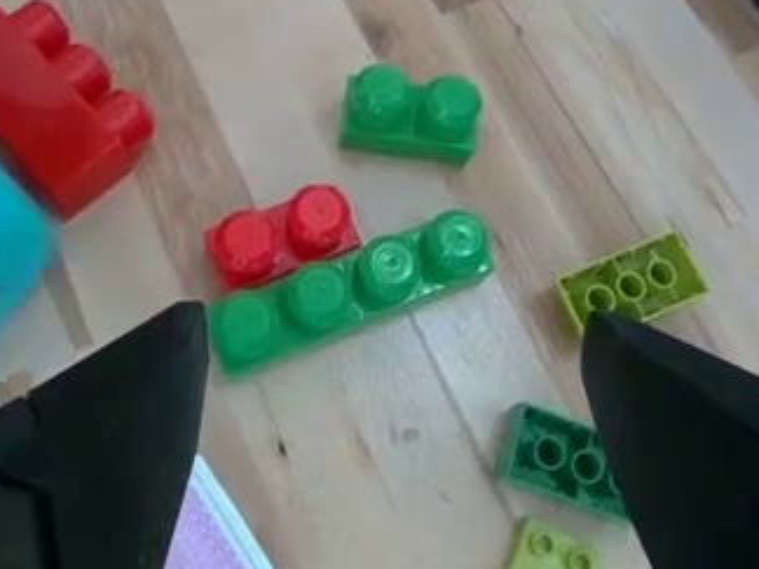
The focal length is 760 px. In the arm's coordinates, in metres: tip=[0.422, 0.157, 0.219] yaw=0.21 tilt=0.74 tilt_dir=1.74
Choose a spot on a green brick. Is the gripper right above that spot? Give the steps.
Green brick: at (411, 265)
Where the gripper would land: (329, 451)
Gap right in the image ≈ 0.032 m
Gap up in the image ≈ 0.073 m
Image right, in the arm's axes = (cos(yaw), sin(yaw)) = (cos(0.21), sin(0.21)) = (0.978, 0.208)
Image up, in the arm's axes = (-sin(yaw), cos(yaw)) = (-0.208, 0.978)
Move = gap right · image right + gap up · image up = 0.032 · (0.978, 0.208) + 0.073 · (-0.208, 0.978) = (0.016, 0.078) m
Goal = tip + move = (0.422, 0.157) + (0.016, 0.078) = (0.438, 0.235) m
Distance to move = √(0.016² + 0.078²) = 0.080 m
Lined up (within 0.02 m)? 0.080 ≥ 0.02, so no
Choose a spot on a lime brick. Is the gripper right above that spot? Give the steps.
Lime brick: at (645, 282)
Where the gripper would land: (329, 451)
Gap right in the image ≈ 0.138 m
Gap up in the image ≈ 0.072 m
Image right, in the arm's axes = (cos(yaw), sin(yaw)) = (cos(0.21), sin(0.21)) = (0.978, 0.208)
Image up, in the arm's axes = (-sin(yaw), cos(yaw)) = (-0.208, 0.978)
Move = gap right · image right + gap up · image up = 0.138 · (0.978, 0.208) + 0.072 · (-0.208, 0.978) = (0.120, 0.099) m
Goal = tip + move = (0.422, 0.157) + (0.120, 0.099) = (0.542, 0.256) m
Distance to move = √(0.120² + 0.099²) = 0.156 m
Lined up (within 0.02 m)? 0.156 ≥ 0.02, so no
